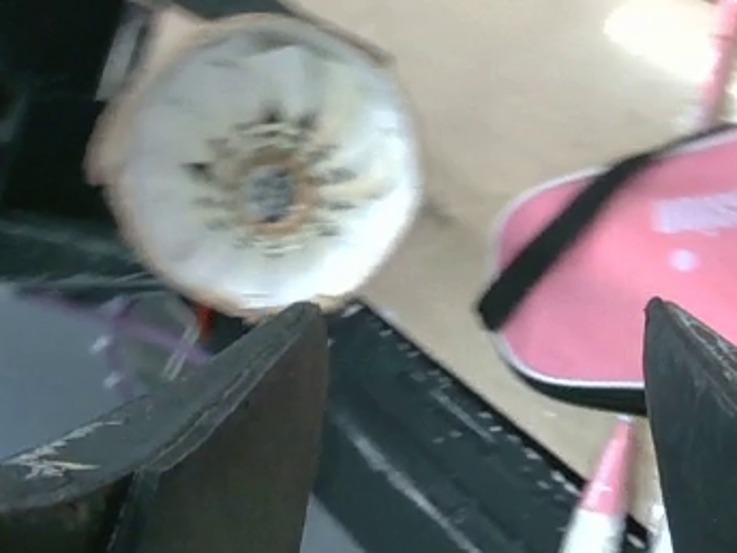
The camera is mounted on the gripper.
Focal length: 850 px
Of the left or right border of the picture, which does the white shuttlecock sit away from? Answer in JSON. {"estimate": "right"}
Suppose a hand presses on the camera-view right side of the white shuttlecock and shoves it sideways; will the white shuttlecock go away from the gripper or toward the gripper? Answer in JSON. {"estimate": "away from the gripper"}
